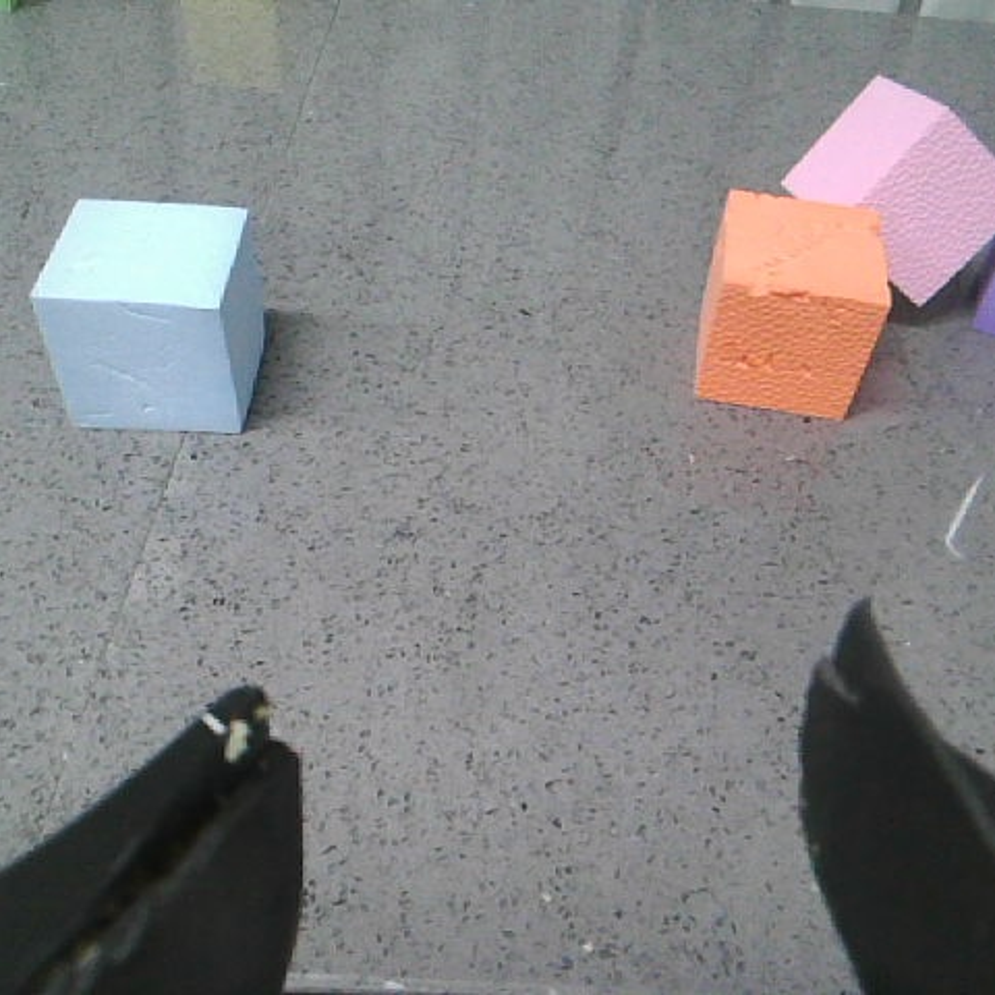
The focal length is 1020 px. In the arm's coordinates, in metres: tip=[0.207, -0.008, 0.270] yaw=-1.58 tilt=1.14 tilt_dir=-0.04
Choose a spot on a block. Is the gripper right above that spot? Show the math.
Block: at (898, 156)
Spot straight below the gripper: below the picture
Offset right in the picture ≈ 0.148 m
Offset up in the picture ≈ 0.310 m
Picture right, in the arm's axes = (cos(yaw), sin(yaw)) = (cos(-1.58), sin(-1.58)) = (-0.009, -1.000)
Picture up, in the arm's axes = (-sin(yaw), cos(yaw)) = (1.000, -0.009)
Move = offset right × picture right + offset up × picture up = 0.148 × (-0.009, -1.000) + 0.310 × (1.000, -0.009) = (0.309, -0.151) m
Target = tip + move = (0.207, -0.008) + (0.309, -0.151) = (0.516, -0.159) m
Length of the move = √(0.309² + (-0.151)²) = 0.344 m
Lined up (within 0.02 m)? 0.344 ≥ 0.02, so no
